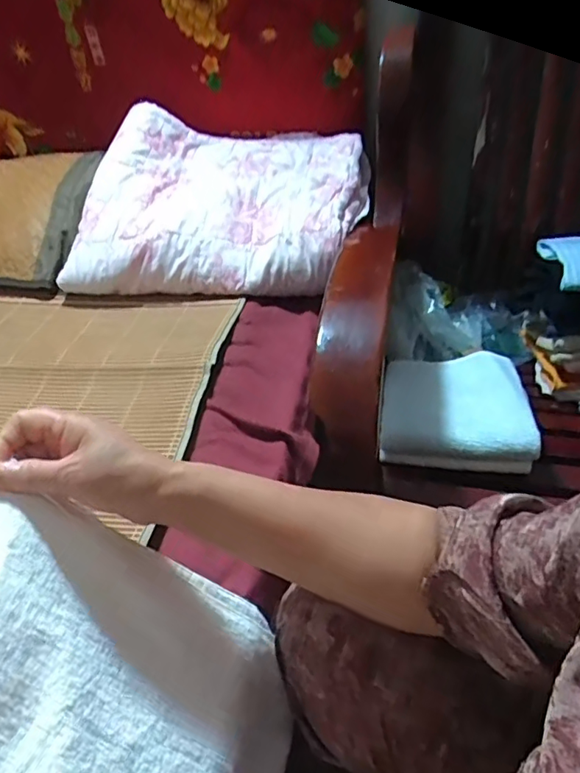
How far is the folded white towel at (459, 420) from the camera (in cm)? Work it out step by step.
Endpoints: (378, 432), (540, 432)
Actual span ≈ 21.4 cm
Span in the image = 540 - 378 = 162 px
Focal length ≈ 560 px
Distance = focal length * actual span / span in the image = 560 * 21.4 / 162 = 74.0 cm
